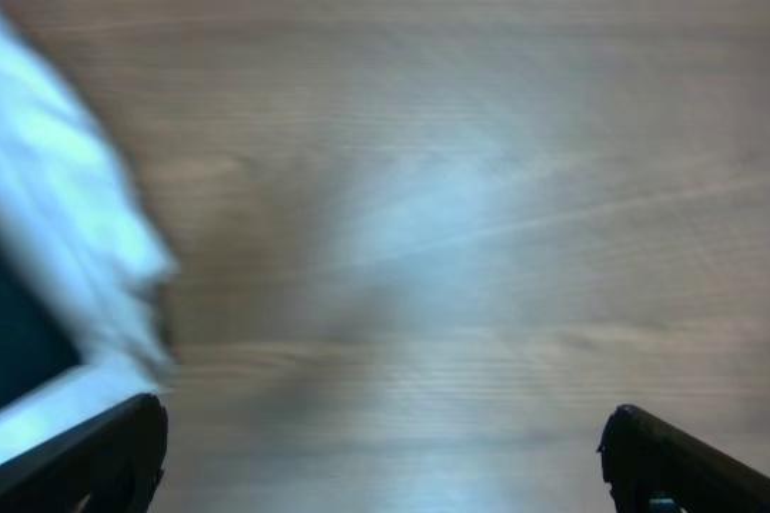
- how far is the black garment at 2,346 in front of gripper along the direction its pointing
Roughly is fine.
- 10 cm
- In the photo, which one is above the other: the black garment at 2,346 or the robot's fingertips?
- the black garment at 2,346
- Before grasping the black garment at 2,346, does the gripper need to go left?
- yes
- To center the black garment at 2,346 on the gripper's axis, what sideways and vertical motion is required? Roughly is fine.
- left: 17 cm and down: 5 cm
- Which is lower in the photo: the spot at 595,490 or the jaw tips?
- the spot at 595,490
